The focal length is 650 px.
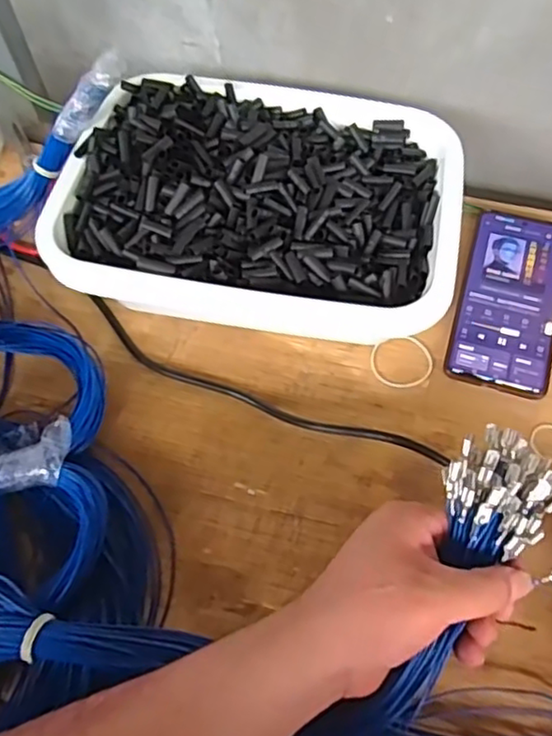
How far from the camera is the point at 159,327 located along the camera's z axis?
0.532 metres

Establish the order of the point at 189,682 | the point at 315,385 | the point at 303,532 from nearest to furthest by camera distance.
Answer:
the point at 189,682
the point at 303,532
the point at 315,385

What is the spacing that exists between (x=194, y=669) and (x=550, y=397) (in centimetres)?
30.7

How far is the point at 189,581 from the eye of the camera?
17.26 inches

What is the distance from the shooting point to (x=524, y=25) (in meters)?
0.496

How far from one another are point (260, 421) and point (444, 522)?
0.160m

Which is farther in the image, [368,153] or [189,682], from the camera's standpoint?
[368,153]

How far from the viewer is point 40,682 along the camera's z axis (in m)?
0.403

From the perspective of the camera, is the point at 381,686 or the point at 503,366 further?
the point at 503,366

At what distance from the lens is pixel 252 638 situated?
1.144ft

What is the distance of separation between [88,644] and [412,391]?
27.1 cm

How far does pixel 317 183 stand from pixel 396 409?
0.589 feet

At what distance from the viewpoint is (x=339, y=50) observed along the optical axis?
1.830 feet

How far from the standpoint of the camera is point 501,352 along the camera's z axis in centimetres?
48.9

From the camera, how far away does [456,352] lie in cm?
49.4

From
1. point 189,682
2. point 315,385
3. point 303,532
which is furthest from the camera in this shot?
point 315,385

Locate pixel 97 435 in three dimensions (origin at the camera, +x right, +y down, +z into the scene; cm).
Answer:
(-12.8, 4.8, 48.6)

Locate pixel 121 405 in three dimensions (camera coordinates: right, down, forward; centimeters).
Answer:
(-11.5, 2.7, 50.0)

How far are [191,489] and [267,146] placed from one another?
262 millimetres

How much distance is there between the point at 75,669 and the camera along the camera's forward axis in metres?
0.404

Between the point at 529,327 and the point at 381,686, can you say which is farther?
the point at 529,327

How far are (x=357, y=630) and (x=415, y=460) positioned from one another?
150mm

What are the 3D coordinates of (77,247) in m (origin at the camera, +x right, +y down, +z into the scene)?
(-0.141, -0.086, 0.471)
